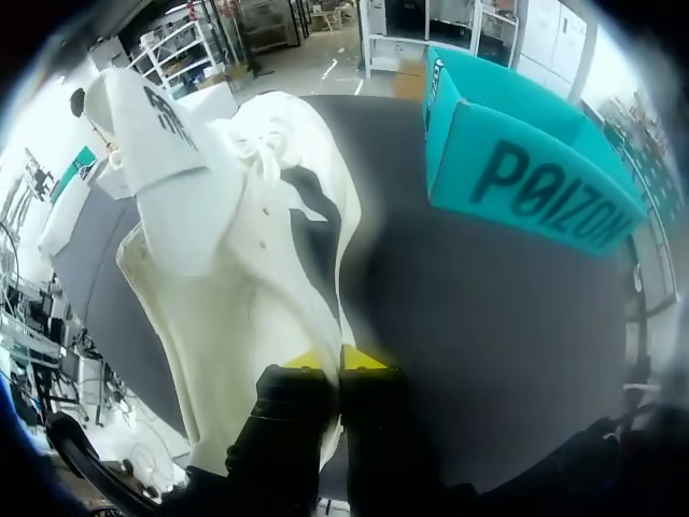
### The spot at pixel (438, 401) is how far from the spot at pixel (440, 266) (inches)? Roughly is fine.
6

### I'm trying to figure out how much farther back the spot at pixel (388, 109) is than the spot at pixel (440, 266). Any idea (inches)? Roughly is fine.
6

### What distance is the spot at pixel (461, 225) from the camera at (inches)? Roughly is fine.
10

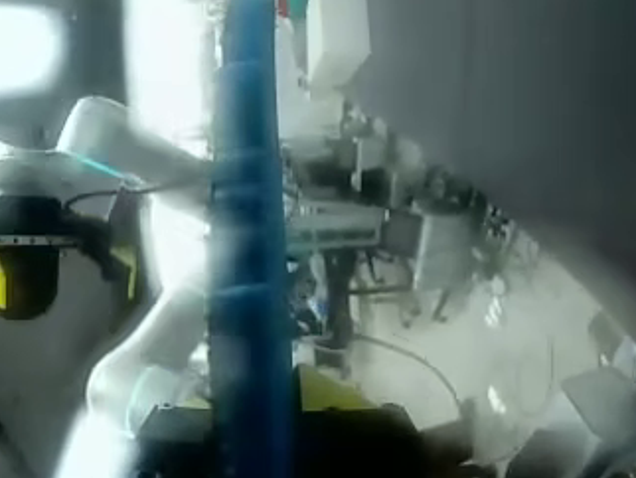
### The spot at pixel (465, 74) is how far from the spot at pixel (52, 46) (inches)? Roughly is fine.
155

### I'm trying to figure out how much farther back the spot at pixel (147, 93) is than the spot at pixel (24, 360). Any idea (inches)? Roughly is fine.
46

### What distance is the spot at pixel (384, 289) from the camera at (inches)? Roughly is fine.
91

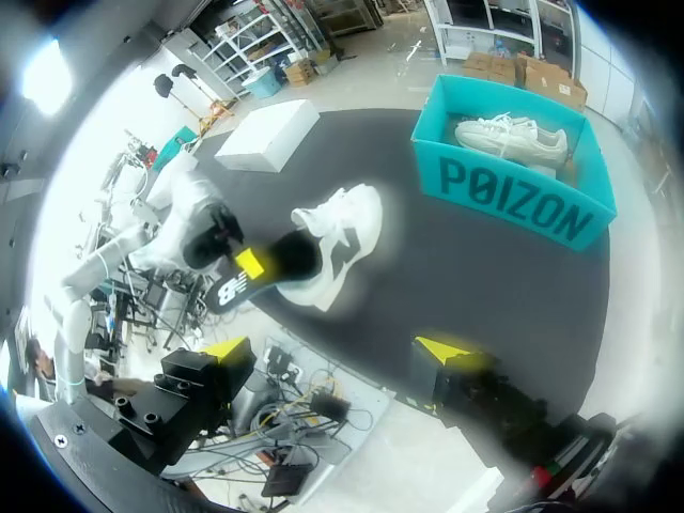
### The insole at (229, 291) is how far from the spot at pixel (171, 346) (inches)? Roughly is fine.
98

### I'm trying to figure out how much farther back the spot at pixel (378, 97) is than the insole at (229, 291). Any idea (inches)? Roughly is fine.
62

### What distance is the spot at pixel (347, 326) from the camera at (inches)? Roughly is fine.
17

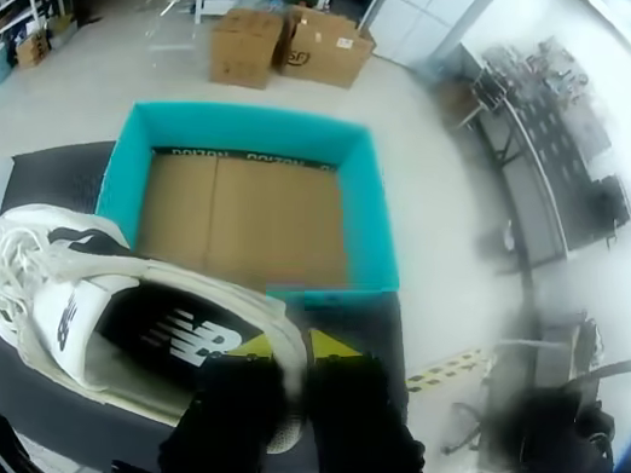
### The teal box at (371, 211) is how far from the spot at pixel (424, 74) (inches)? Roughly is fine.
119

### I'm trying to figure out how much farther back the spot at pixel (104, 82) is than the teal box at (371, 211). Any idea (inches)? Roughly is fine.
32

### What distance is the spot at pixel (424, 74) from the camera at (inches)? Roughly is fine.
95

